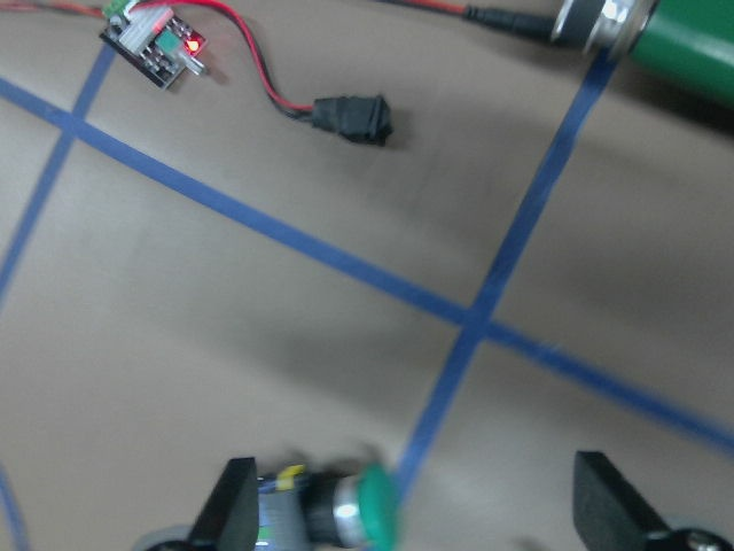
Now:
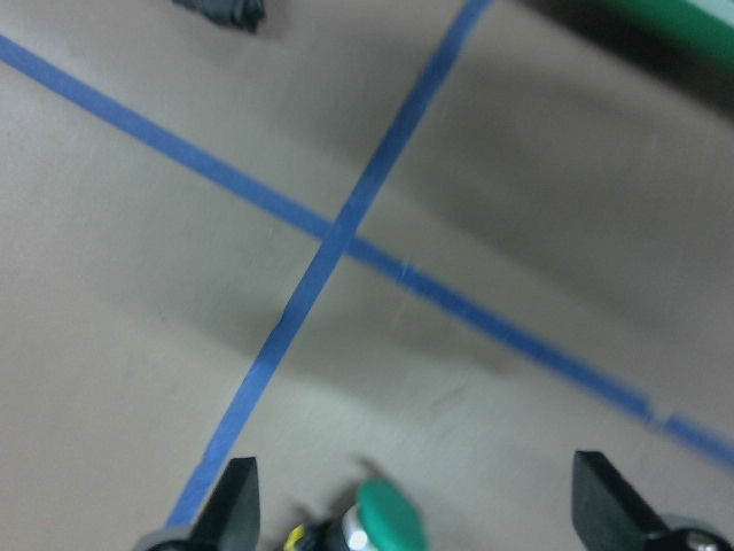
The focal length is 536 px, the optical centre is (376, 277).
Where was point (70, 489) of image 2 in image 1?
hidden
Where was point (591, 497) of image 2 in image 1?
on the gripper
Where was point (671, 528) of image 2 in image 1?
on the gripper
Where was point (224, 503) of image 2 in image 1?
on the gripper
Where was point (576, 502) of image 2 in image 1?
on the gripper
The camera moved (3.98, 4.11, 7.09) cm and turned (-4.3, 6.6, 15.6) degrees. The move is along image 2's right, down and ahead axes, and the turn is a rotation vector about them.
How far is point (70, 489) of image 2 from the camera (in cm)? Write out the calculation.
Same point in image 1: hidden, so can't triangulate
Depth by eye ≈ 22.5 cm
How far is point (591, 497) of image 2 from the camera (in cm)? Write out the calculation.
Same point in image 1: it moves with the camera, so can't triangulate
Depth by eye ≈ 13.0 cm
